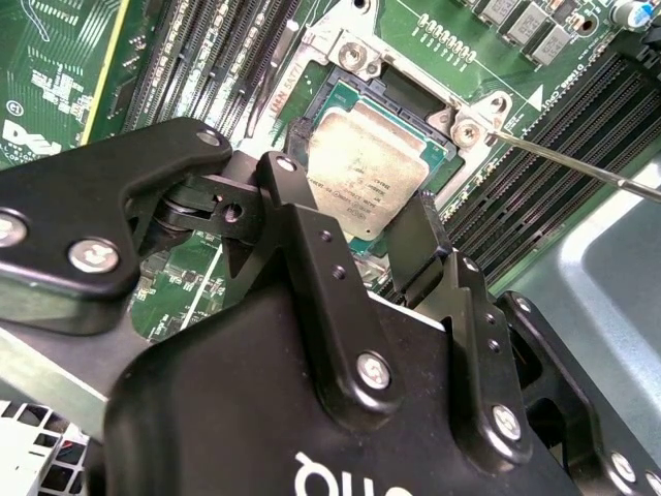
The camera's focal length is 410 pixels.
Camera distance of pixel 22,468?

About 20.3 centimeters.

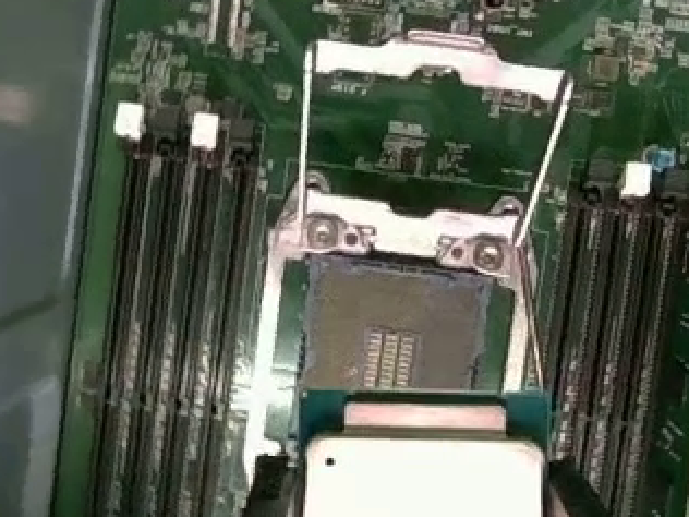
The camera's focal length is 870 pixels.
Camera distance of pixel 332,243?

About 24.1 centimeters.

